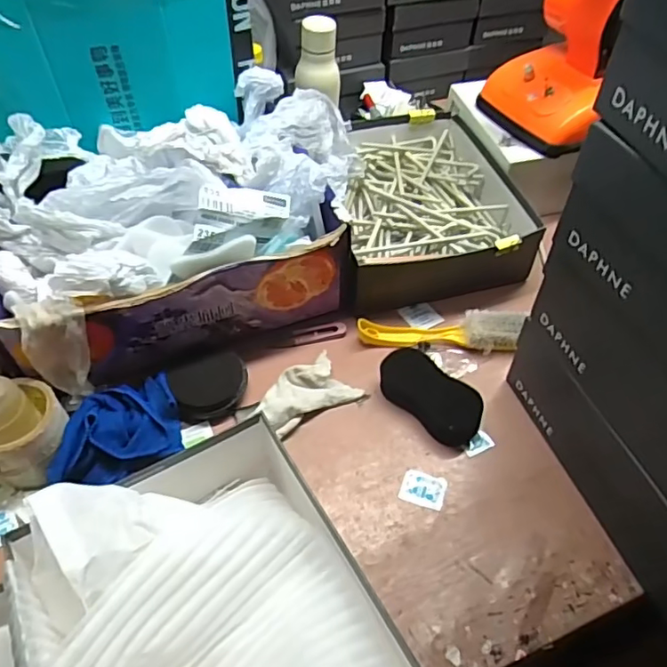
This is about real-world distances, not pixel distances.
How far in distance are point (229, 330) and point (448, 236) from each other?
32.5 cm

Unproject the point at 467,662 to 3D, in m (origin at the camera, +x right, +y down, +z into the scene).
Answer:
(0.118, 0.290, 0.508)

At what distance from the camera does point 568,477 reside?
2.004 ft

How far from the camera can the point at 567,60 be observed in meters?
0.779

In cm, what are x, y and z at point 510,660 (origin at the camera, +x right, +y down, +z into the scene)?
(15.7, 29.0, 51.3)

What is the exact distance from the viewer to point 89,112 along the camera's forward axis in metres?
0.726

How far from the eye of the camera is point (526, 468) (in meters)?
0.624

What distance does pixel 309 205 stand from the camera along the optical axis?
0.664m

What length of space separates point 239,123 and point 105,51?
177 mm

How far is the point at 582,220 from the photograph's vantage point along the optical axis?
0.462m

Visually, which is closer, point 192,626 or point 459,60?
point 192,626

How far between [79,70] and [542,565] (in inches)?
29.42

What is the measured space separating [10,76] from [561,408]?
72.5 centimetres

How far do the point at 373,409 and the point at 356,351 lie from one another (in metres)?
0.088

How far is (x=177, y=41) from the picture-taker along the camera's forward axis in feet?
2.276

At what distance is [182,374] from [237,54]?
0.418 m

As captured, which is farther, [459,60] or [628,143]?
[459,60]

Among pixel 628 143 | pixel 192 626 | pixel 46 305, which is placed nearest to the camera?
pixel 628 143

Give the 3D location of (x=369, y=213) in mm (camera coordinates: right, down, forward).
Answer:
(52, -173, 836)

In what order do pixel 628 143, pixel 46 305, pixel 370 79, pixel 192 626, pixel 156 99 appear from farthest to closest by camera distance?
pixel 370 79 > pixel 156 99 > pixel 46 305 > pixel 192 626 > pixel 628 143

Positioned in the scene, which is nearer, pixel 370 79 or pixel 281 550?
pixel 281 550

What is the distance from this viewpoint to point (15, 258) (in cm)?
62.1

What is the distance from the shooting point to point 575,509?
1.936 ft
